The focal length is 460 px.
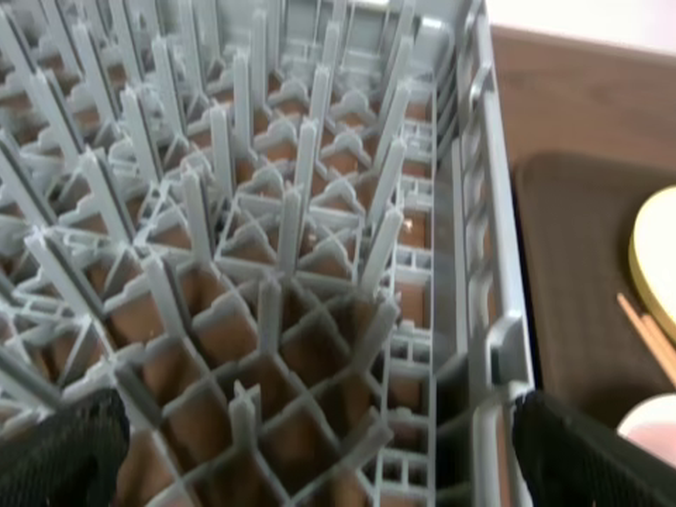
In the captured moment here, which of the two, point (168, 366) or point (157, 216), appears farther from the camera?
point (157, 216)

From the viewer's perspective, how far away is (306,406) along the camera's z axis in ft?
0.848

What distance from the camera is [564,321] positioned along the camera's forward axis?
32.3cm

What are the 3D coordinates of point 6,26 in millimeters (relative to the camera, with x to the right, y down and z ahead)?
(-226, -155, 298)

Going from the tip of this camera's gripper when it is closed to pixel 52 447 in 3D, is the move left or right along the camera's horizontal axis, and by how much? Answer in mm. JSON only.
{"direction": "left", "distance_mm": 41}

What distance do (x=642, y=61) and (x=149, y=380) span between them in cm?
61.4

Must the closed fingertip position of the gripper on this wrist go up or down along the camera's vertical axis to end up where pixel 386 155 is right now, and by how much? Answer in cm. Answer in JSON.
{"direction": "up", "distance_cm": 9.2}

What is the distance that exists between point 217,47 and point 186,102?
0.072 metres

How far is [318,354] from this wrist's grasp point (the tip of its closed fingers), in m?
0.188

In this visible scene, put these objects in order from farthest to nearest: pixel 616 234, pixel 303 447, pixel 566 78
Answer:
pixel 566 78 → pixel 616 234 → pixel 303 447

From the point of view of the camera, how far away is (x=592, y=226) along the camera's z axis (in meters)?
0.378

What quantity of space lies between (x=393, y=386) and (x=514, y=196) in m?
0.204

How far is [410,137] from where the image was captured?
39.0 cm

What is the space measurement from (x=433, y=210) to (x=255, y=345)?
0.164 m

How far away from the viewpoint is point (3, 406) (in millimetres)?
233

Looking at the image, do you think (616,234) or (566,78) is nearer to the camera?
(616,234)

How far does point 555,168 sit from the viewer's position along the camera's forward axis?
0.408 m

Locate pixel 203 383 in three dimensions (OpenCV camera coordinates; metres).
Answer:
(-0.076, 0.074, 0.255)

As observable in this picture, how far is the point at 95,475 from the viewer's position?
0.284 ft

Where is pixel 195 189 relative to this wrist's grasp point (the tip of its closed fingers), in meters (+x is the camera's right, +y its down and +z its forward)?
(-0.070, -0.068, 0.144)

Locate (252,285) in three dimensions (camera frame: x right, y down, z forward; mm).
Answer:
(-54, 20, 286)

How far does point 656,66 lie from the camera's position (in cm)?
53.7

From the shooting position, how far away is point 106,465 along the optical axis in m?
0.090

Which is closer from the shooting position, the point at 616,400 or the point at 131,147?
the point at 616,400

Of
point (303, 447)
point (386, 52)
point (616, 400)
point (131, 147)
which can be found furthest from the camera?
point (386, 52)

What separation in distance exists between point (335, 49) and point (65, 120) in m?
0.207

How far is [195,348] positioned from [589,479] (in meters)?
0.228
